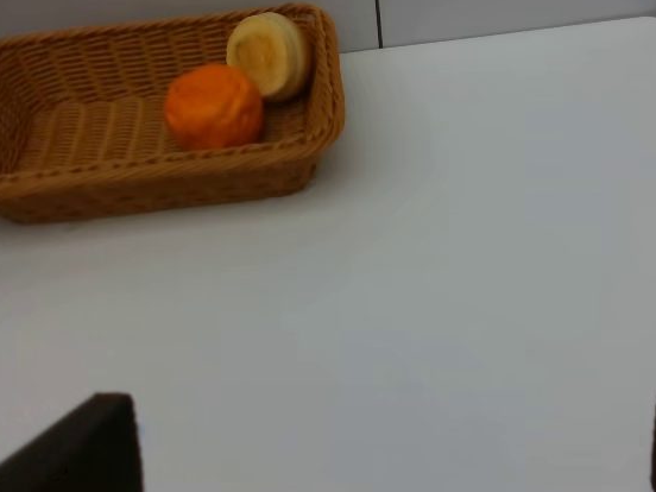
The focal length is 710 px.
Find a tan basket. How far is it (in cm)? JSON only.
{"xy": [83, 146], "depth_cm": 59.1}
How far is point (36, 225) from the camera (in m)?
0.543
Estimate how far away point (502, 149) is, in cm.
56.9
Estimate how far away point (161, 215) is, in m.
0.546
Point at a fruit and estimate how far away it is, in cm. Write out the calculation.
Position in the image: (213, 105)
Edges: (164, 106), (263, 106)
Size in the image = 263 - 164 = 99 px
True size: about 7.3 cm
Distance = focal length * true size / size in the image = 710 * 7.3 / 99 = 52.4 cm
